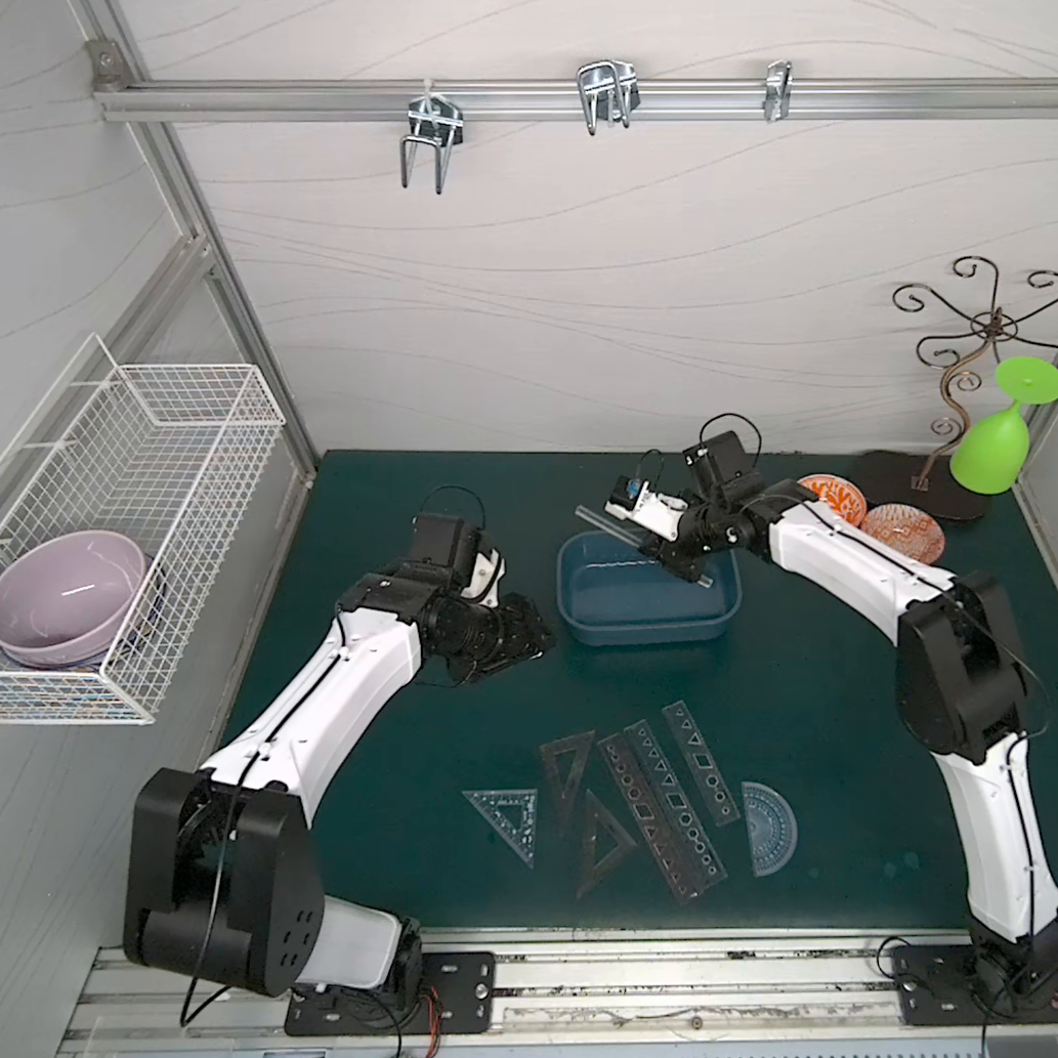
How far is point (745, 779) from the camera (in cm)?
89.6
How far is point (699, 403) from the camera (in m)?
1.193
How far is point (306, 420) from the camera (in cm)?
120.2
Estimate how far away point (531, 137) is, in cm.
87.7
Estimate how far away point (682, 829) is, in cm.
86.0
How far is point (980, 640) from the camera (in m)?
0.621
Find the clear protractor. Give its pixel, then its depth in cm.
(771, 832), 85.9 cm
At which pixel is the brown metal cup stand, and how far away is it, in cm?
(930, 485), 117.1 cm
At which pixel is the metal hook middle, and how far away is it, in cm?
(608, 85), 77.6 cm
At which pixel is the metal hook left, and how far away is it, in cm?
(437, 122), 79.4 cm
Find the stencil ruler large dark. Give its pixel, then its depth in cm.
(643, 774), 89.8 cm
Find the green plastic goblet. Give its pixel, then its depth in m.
(989, 457), 0.919 m
